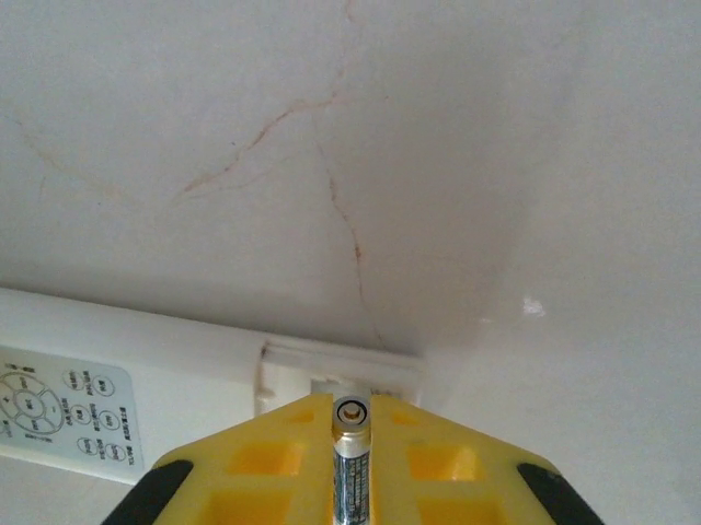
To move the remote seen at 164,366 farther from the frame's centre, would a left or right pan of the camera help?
Right.
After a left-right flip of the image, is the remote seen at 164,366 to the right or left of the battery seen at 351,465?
Right.
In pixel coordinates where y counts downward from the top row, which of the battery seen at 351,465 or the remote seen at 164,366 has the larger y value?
The battery.
